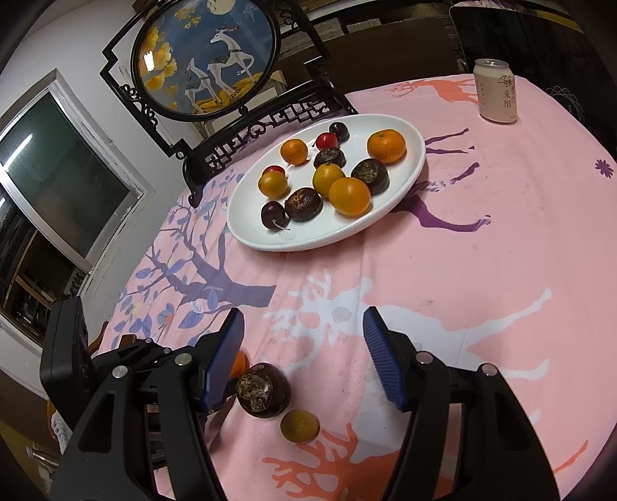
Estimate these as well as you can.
From this view, does the dark wrinkled fruit at x=305, y=202 appear wider than 0.7 in?
=> Yep
Relative to the orange at x=386, y=147, where is the dark wrinkled fruit at x=305, y=202 along the camera's left/right, up/down and forward/back axes?
=> 3 in to the left; 2 in down; 1 in forward
